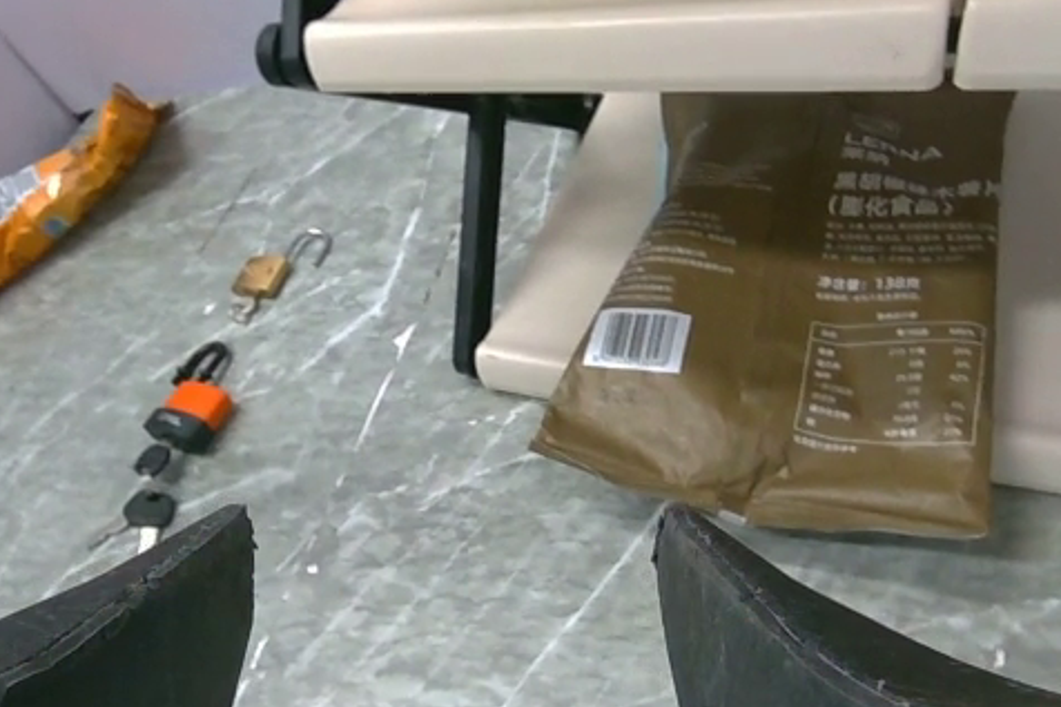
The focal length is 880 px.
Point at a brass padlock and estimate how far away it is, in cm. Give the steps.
Location: (261, 275)
Edge pixels: (240, 296), (323, 231)
Apparent size = sqrt((323 - 240)^2 + (296 - 231)^2) = 105 px
Actual size ≈ 7.8 cm
Distance = focal length * actual size / apparent size = 880 * 7.8 / 105 = 65.4 cm
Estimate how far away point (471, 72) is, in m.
0.315
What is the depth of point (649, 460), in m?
0.401
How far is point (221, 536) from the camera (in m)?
0.130
